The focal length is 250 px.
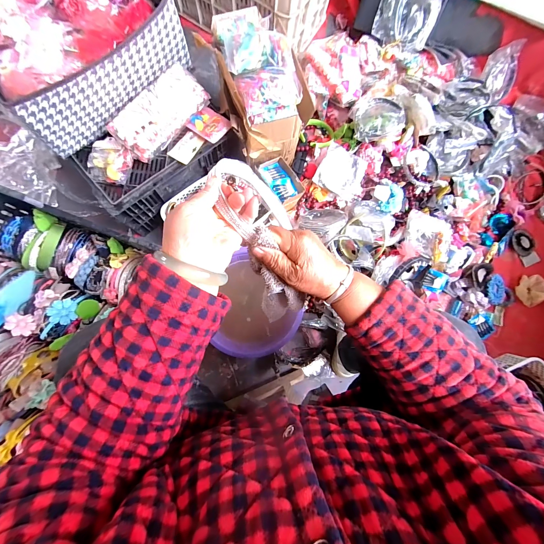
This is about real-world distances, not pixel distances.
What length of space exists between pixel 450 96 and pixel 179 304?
1.126 m

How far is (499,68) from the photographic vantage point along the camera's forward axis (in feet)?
3.085

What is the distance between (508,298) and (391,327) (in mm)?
909

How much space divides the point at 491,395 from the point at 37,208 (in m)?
0.876

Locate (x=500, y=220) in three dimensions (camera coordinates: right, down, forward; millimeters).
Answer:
(804, -181, 886)

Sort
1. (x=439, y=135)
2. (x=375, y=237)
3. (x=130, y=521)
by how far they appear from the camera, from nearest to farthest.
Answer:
(x=130, y=521)
(x=375, y=237)
(x=439, y=135)

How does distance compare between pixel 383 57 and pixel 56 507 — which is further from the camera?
pixel 383 57

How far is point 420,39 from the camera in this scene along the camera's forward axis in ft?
2.891

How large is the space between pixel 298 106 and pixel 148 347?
650mm

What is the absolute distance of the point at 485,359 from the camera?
0.888 feet

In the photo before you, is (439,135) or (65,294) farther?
(439,135)

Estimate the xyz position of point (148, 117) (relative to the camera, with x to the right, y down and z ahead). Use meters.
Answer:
(-0.282, -0.351, 0.573)

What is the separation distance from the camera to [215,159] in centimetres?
72.8

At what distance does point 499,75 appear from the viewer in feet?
3.131

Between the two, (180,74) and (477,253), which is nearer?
(180,74)

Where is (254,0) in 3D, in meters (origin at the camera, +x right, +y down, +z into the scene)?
(-0.053, -0.809, 0.750)

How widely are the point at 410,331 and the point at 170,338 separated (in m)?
0.245

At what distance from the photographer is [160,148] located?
2.054ft

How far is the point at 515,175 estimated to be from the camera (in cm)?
92.2

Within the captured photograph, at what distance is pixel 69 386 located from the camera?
0.227 metres

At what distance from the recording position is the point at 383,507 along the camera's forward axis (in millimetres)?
168

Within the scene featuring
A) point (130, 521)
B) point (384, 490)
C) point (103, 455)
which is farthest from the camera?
point (103, 455)

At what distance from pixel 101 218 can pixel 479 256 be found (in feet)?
3.833
